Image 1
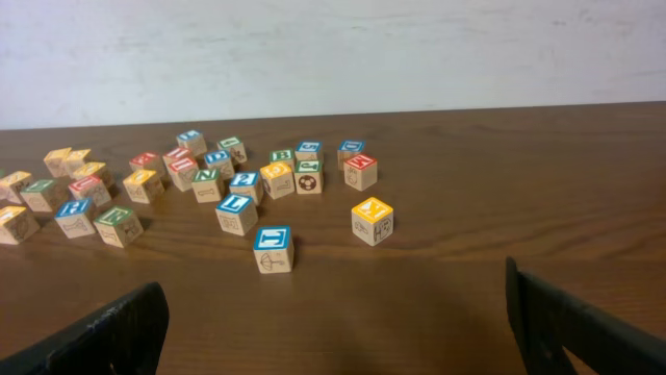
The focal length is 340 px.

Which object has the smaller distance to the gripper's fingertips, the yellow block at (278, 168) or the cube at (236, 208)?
cube
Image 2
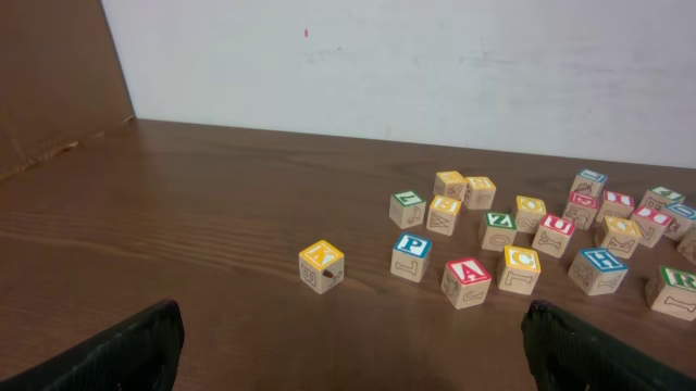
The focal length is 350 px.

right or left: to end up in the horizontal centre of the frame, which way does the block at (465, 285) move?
left
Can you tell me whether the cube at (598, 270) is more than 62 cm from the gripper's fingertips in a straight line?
No
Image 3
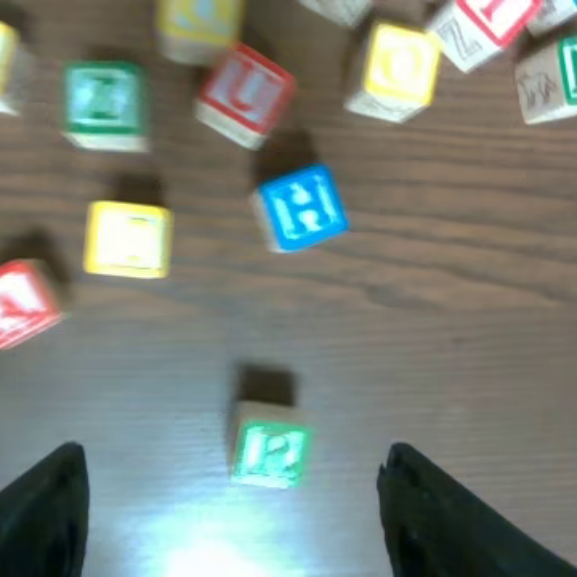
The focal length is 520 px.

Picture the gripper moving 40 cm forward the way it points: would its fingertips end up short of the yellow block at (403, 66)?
No
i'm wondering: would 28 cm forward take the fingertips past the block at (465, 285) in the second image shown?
Yes
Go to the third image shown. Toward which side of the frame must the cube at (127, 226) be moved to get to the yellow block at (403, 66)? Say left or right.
right
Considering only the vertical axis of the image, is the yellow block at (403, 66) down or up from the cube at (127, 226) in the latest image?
up
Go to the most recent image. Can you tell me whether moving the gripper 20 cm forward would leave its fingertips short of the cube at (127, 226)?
No
